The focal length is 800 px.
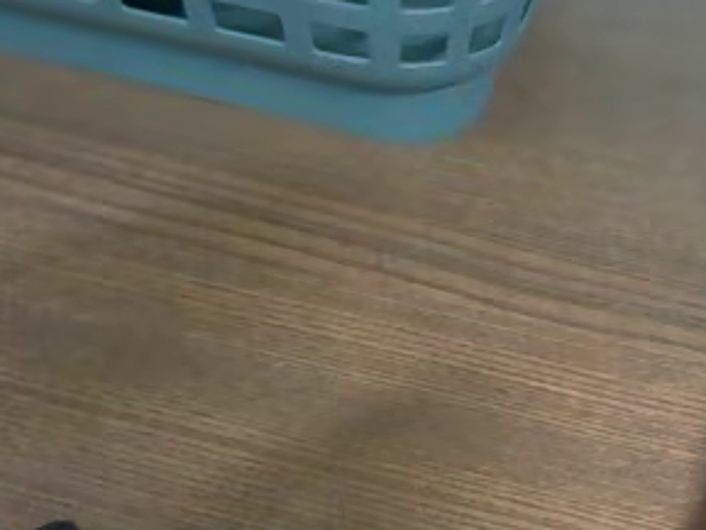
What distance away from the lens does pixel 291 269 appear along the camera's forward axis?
0.283m

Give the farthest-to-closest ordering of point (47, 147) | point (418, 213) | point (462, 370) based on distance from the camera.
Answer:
point (47, 147) → point (418, 213) → point (462, 370)

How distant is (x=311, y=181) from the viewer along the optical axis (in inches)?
12.24

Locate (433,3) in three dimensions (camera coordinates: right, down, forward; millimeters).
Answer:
(26, -84, 256)

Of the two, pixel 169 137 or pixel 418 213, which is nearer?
pixel 418 213

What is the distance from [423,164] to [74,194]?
12.9 cm

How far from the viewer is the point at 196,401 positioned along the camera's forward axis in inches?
9.84

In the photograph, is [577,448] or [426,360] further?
[426,360]

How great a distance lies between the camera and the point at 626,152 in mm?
317

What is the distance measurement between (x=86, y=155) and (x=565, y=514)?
22.2 cm

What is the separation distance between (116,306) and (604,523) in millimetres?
170

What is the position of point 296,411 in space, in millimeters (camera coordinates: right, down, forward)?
(-16, 44, 246)

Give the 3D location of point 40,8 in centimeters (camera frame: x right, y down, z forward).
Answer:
(-11.5, -9.6, 32.0)

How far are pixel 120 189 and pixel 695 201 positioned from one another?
22.0 cm

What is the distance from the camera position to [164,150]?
1.064 ft

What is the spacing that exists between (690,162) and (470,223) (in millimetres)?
101

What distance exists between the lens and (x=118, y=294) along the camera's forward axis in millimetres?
278

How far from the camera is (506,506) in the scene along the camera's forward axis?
0.222 metres

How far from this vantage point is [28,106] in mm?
344

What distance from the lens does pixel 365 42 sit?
0.275 metres

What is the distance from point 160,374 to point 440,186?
0.405 feet

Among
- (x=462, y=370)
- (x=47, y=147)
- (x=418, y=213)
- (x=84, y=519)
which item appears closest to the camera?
(x=84, y=519)

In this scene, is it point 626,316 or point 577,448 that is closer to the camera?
point 577,448
